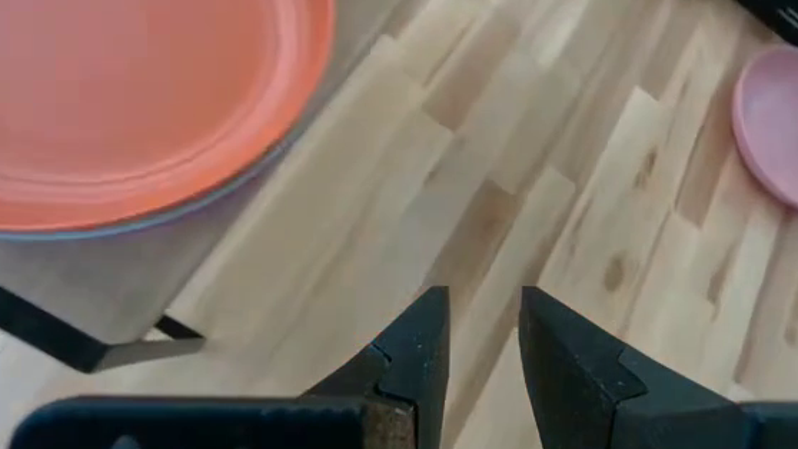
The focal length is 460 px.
Prompt: how far r the fingers from the terracotta orange plate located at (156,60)
Answer in inches. Leave out the unit.
Response: 7.9

